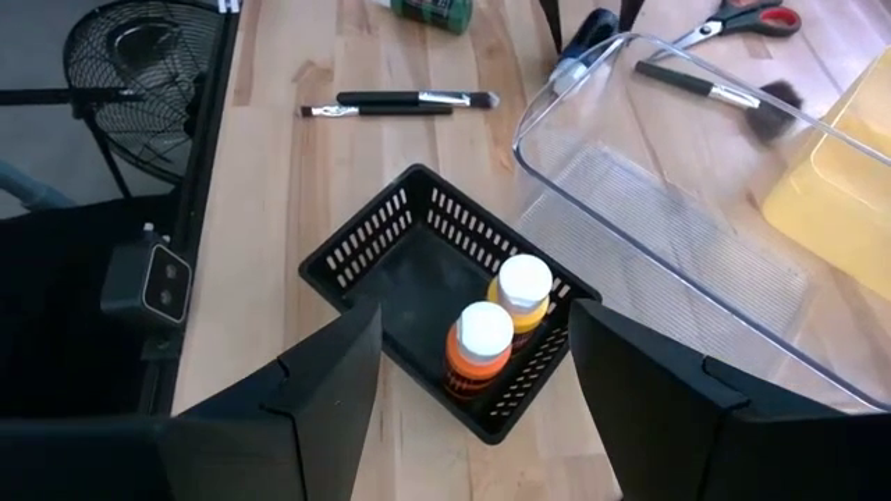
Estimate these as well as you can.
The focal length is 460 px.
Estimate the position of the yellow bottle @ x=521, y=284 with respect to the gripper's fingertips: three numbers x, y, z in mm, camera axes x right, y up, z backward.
(27, 1, -117)
